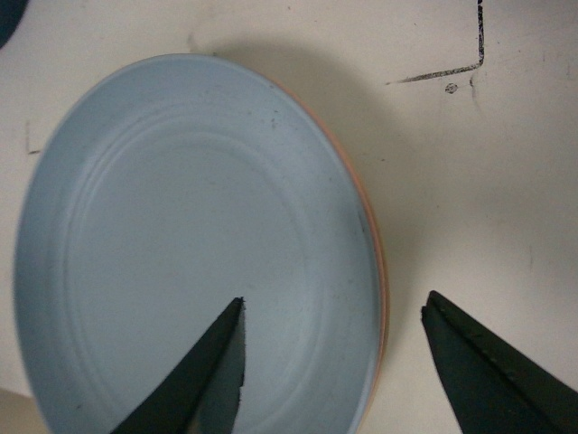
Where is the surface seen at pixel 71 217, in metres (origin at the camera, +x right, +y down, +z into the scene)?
(-0.142, -0.003, 0.232)

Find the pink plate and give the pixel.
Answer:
[379, 271]

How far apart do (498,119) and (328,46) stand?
0.296ft

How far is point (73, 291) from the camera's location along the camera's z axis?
0.768 ft

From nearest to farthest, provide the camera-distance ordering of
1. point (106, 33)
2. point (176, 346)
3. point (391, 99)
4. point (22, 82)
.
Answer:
point (391, 99) → point (176, 346) → point (106, 33) → point (22, 82)

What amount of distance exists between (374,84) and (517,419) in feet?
0.487

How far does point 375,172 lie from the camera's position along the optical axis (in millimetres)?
170

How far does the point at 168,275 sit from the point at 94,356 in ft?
0.261

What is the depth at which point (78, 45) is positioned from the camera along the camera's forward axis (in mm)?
278

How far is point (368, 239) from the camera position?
0.140 metres

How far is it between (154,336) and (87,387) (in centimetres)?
6.0

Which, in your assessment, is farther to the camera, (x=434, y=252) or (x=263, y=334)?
(x=263, y=334)

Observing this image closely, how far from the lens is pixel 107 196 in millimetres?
227

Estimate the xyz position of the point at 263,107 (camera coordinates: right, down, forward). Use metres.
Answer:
(-0.012, -0.052, 0.165)

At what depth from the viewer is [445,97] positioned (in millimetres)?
158

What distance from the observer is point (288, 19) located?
0.638 feet

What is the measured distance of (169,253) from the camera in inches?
8.19

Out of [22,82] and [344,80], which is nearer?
[344,80]
